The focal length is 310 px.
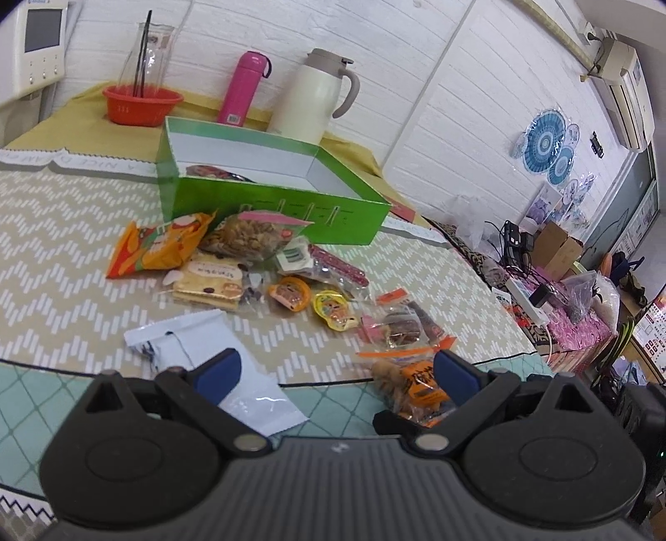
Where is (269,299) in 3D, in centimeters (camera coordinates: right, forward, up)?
(-6.5, 27.1, -2.1)

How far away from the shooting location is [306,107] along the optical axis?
1.980 feet

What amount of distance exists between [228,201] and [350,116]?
627 millimetres

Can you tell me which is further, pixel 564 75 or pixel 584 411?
pixel 564 75

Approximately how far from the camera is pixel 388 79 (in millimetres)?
719

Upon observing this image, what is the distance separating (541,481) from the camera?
0.039m

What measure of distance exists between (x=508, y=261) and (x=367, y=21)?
3.148ft

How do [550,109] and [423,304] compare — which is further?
[550,109]

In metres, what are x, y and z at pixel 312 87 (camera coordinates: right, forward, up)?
(-0.067, 0.582, 0.411)

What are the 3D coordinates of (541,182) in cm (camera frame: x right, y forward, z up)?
(93.8, 120.1, 44.5)

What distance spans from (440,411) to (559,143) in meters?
1.459

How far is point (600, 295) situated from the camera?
1249 mm

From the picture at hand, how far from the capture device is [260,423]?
15.7 centimetres

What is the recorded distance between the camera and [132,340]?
0.526 feet

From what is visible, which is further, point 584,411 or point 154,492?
point 584,411

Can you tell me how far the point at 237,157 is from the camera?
450 millimetres

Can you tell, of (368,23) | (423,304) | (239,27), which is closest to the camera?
(423,304)

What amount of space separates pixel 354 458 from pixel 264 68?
734 millimetres

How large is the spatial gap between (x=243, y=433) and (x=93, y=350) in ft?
0.546

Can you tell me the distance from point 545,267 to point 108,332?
1.652 meters

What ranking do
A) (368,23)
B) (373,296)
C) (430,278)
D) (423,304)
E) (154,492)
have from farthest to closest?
1. (368,23)
2. (430,278)
3. (423,304)
4. (373,296)
5. (154,492)

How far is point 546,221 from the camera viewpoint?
1.402 meters

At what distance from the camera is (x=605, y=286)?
138.9 cm
